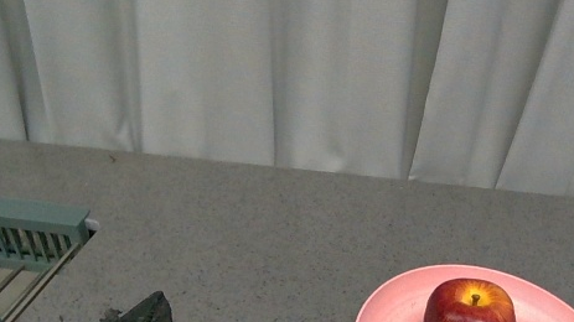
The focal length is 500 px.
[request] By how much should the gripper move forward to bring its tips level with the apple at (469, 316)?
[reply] 22.3 cm
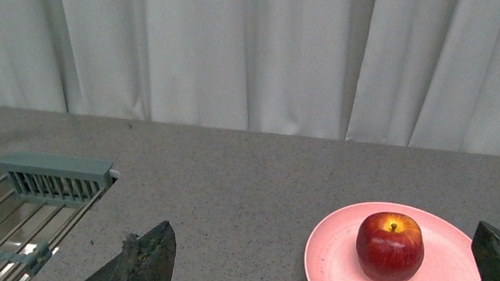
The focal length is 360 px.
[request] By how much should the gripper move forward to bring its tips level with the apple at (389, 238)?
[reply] 22.3 cm
